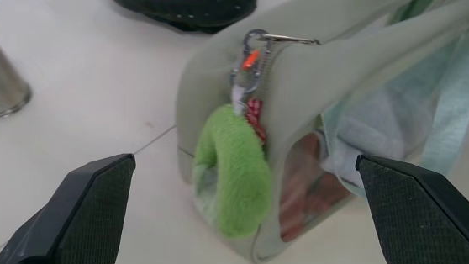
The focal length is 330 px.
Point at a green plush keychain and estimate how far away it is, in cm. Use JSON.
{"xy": [234, 171], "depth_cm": 14.5}
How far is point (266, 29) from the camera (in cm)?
18.4
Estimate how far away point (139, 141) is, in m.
0.324
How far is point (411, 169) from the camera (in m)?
0.080
